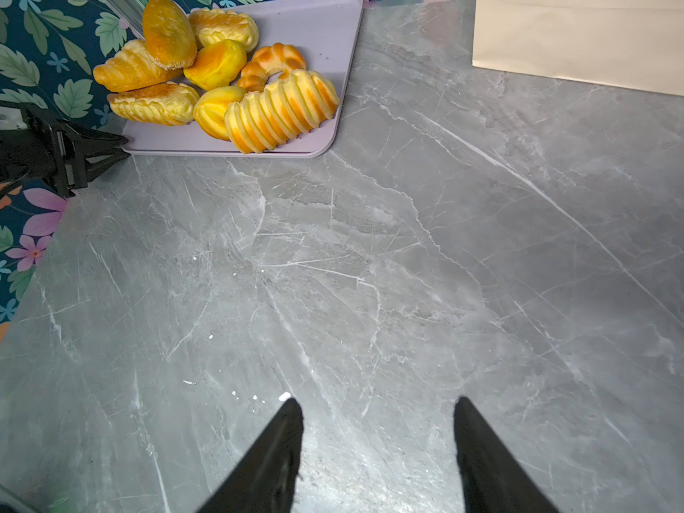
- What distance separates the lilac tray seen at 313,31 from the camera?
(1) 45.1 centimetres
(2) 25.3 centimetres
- 1
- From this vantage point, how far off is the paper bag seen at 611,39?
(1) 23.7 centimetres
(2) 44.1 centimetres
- 1
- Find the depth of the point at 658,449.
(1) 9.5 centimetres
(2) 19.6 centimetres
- 2
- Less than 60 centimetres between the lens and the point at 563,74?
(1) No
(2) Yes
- 2
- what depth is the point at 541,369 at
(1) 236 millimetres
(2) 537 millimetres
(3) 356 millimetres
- 1
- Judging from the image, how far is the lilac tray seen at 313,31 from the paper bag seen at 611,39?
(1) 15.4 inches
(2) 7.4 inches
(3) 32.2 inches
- 1
